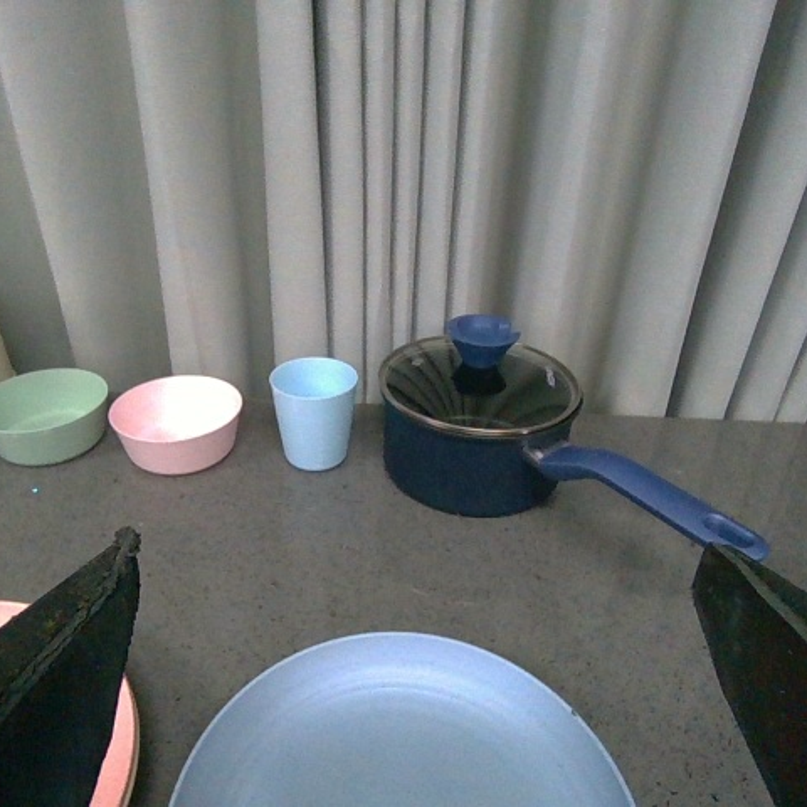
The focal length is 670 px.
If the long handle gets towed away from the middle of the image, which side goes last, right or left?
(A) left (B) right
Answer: (A) left
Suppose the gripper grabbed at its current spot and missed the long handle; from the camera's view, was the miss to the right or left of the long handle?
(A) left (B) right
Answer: (A) left
